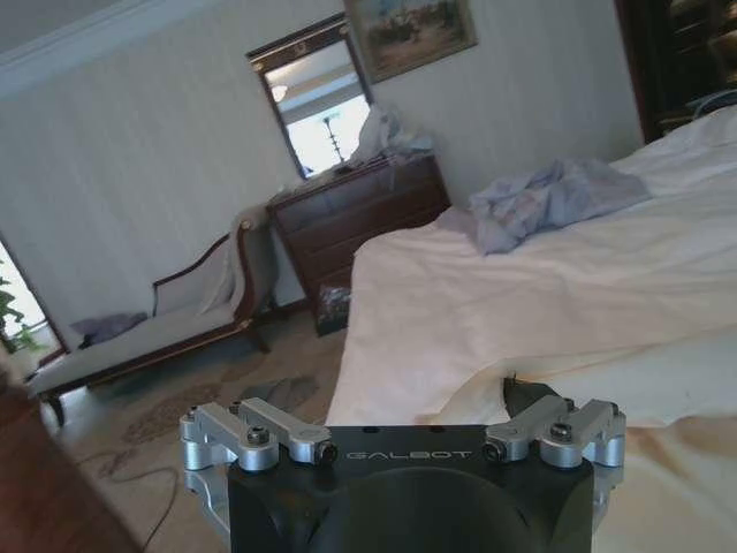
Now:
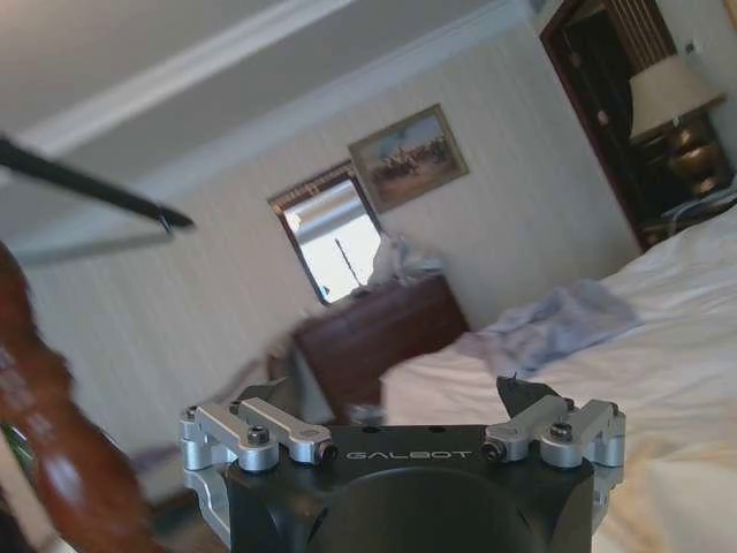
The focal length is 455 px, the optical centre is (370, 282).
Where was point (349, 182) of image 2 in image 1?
[342, 43]
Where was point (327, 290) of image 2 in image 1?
[310, 170]
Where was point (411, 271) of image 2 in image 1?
[400, 150]
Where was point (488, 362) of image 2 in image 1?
[472, 234]
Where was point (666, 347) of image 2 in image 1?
[685, 216]
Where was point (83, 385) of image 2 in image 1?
[45, 245]
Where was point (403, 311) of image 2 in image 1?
[387, 193]
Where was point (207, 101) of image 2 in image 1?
out of view
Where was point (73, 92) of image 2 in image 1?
out of view
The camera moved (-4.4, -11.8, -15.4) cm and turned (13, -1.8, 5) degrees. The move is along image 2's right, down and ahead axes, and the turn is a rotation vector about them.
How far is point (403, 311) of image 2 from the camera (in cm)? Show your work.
Match in image 1: (387, 193)
Lens distortion: small
Without the rotation = (387, 193) rotated by (-13, 1.8, -5) degrees = (398, 295)
Disparity in y = 295 − 311 = -16 px
Pixels from centre = 295 − 282 = 13 px
Depth = (focal length × move down − pixels from centre × move ahead) ÷ disparity = (455 × (-11.8) − 13 × (-15.4)) ÷ (-16) = (-5369 − (-200.2)) ÷ (-16) = -5168.8 ÷ (-16) = 323.1 cm
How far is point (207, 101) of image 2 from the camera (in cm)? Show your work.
Match in image 1: out of view, so can't triangulate
Depth ≈ 296.5 cm
